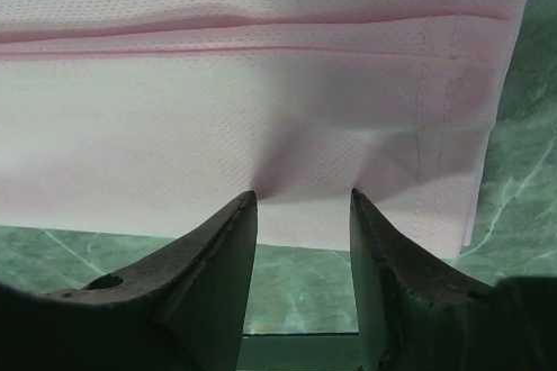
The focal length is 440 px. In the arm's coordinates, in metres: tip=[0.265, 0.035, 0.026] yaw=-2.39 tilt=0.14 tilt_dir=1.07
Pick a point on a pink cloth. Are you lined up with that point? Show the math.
Pink cloth: pixel (171, 45)
Spot straight below the gripper: (304, 187)
Offset right in the picture: about -0.034 m
Offset up in the picture: about 0.054 m
Picture right, in the arm's axes = (cos(yaw), sin(yaw)) = (cos(-2.39), sin(-2.39)) = (-0.731, -0.683)
Picture up, in the arm's axes = (-sin(yaw), cos(yaw)) = (0.683, -0.731)
Move = offset right * picture right + offset up * picture up = -0.034 * (-0.731, -0.683) + 0.054 * (0.683, -0.731) = (0.062, -0.016) m
Target = tip + move = (0.265, 0.035) + (0.062, -0.016) = (0.327, 0.019) m
Distance to move = sqrt(0.062^2 + (-0.016)^2) = 0.064 m
Lined up (within 0.02 m)? 0.064 >= 0.02, so no
